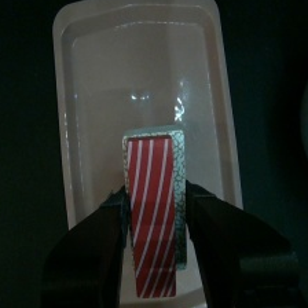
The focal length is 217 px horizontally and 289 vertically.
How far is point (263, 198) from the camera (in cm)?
22.8
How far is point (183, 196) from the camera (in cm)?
11.7
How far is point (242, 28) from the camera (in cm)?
23.9
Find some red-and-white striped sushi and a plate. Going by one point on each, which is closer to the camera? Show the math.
Red-and-white striped sushi: at (154, 215), depth ≈ 11.3 cm
Plate: at (134, 50), depth ≈ 22.2 cm
Comparison: 11.3 < 22.2
Closer: red-and-white striped sushi
